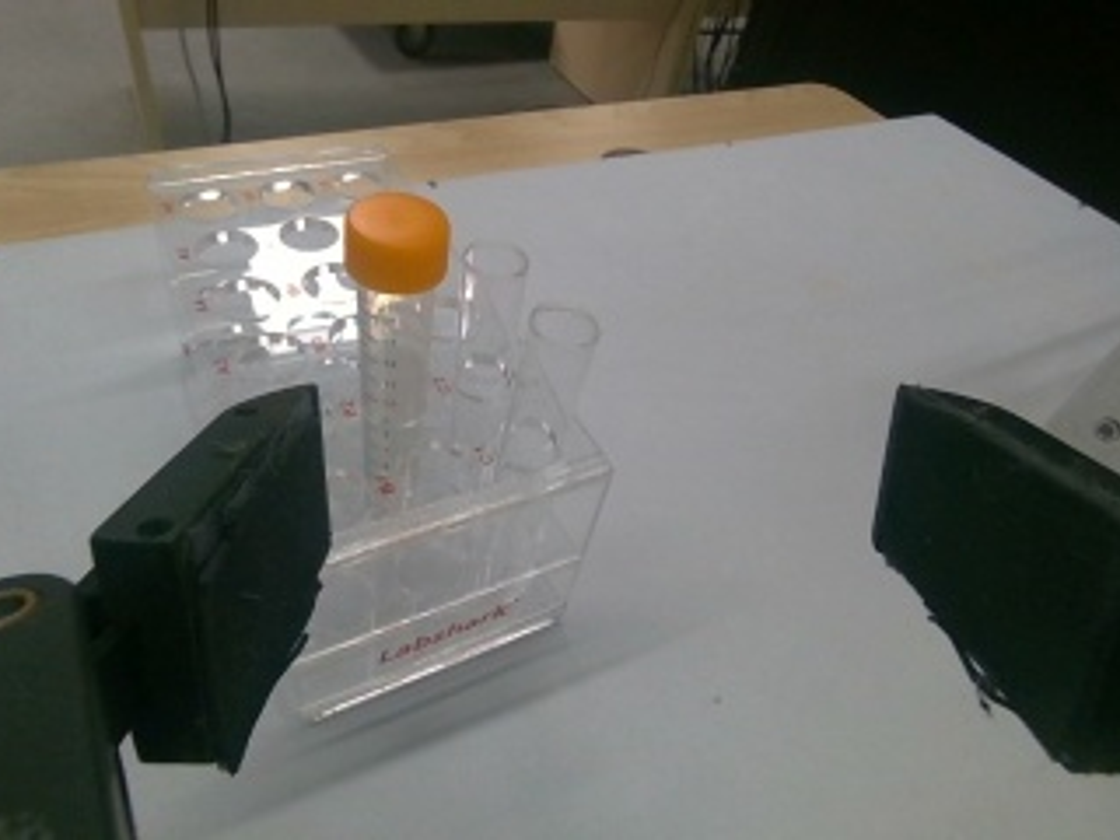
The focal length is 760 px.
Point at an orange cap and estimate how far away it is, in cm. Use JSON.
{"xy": [393, 218], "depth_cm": 14.8}
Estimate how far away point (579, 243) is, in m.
0.37
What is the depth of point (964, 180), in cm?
48.4
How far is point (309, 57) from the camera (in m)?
2.09
